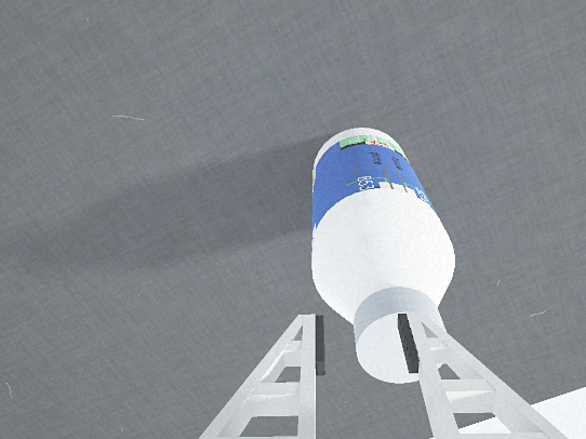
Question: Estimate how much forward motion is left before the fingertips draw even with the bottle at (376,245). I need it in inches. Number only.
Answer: 1.5

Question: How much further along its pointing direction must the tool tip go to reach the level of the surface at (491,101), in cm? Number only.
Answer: 15.7

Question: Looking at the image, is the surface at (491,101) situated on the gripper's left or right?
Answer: right

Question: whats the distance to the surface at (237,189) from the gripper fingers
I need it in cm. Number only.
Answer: 17.2

